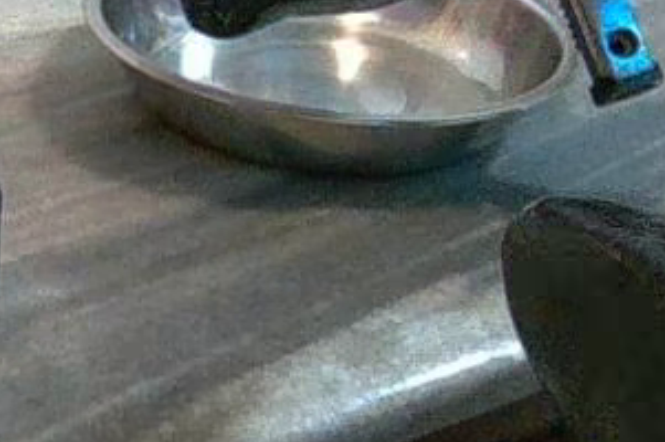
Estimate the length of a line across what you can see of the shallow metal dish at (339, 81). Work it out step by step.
Real size ≈ 12.2 cm
Endpoints: (134, 79), (561, 84)
Size in the image = √((561 - 134)² + (84 - 79)²) = 427 px
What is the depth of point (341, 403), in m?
0.184
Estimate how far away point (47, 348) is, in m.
0.191
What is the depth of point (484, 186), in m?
0.258
